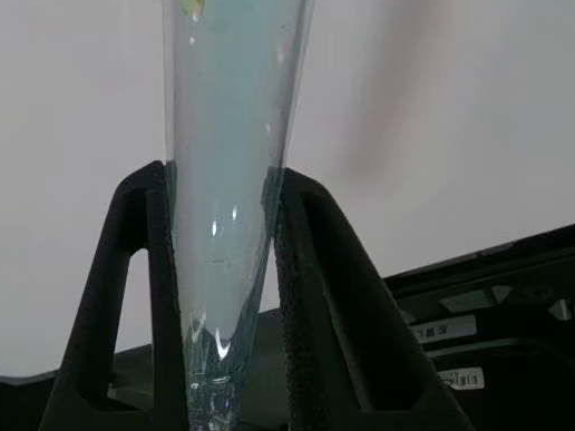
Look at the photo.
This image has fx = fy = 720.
[request] how much behind the spot at pixel (544, 85) is the spot at pixel (476, 351)
Report lengths in m. Reply in plain English.
[reply] 0.12 meters farther.
[request] how much behind the spot at pixel (524, 25) is the spot at pixel (519, 236)
Report lengths in m. Reply in plain English.
[reply] 0.09 meters farther.
[request] how much behind the spot at pixel (243, 176) is the spot at pixel (444, 335)
Report lengths in m. Reply in plain English.
[reply] 0.24 meters farther.
[request] What's the distance from my viewpoint to the spot at pixel (497, 46) in m? Reply in plain English.
[reply] The spot at pixel (497, 46) sits about 0.20 meters away.
